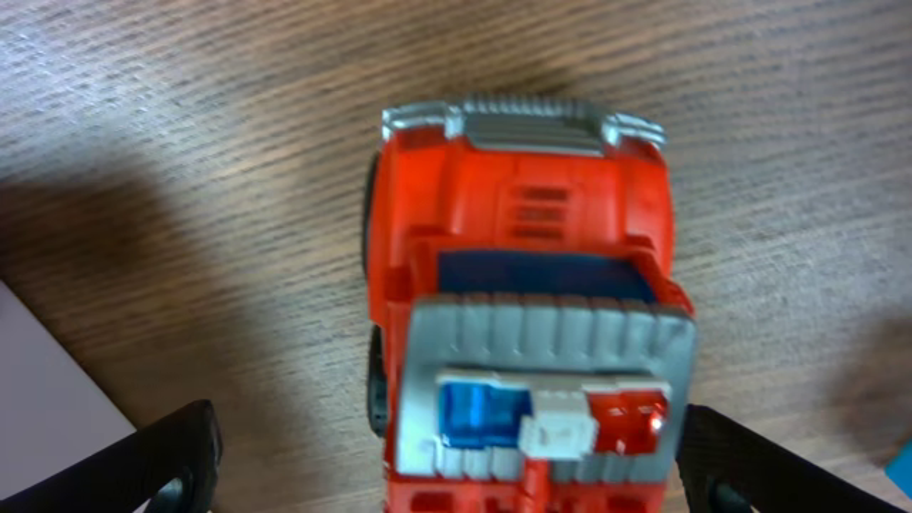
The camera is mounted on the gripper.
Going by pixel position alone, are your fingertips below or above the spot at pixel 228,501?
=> In the picture, the fingertips are above the spot at pixel 228,501.
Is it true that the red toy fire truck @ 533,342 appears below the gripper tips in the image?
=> No.
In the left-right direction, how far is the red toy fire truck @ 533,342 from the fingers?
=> The arm's lateral step to align the jaws with the red toy fire truck @ 533,342 is 1.1 centimeters to the right.
